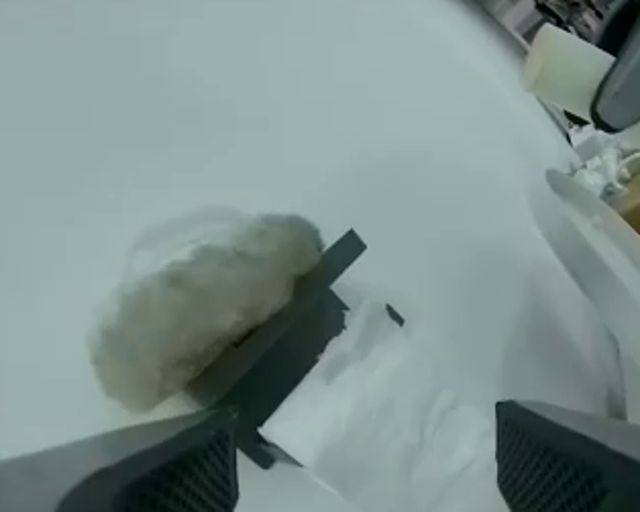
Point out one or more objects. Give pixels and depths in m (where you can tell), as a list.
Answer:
- sheet [398, 435]
- roll [204, 302]: 0.134 m

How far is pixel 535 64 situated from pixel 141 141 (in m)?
0.32

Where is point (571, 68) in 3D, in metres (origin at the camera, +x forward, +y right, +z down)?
(0.114, 0.128, -0.102)

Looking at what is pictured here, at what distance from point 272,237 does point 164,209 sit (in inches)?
5.58

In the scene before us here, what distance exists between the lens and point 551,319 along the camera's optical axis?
476mm

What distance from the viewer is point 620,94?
0.320 feet

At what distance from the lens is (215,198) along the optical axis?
0.28 m

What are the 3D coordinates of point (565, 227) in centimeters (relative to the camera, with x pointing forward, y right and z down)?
(26.8, 26.4, -3.2)

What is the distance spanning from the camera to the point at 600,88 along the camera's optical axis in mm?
108

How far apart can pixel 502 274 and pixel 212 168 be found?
17.74 inches

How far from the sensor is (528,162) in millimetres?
783

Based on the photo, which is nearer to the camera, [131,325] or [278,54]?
[131,325]

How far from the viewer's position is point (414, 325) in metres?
0.33

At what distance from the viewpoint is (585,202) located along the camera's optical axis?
411mm

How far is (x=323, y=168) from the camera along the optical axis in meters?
0.36

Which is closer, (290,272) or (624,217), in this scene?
(290,272)

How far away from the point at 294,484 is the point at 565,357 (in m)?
0.54
